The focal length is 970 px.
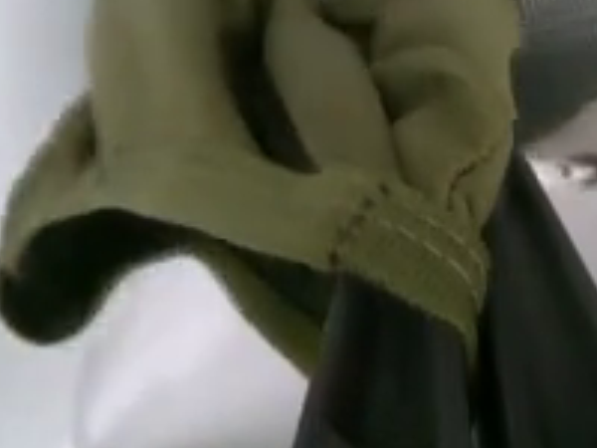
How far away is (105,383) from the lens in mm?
902

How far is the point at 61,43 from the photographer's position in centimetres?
85.0

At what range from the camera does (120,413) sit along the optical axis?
0.912m

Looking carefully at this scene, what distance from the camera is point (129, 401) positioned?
914mm
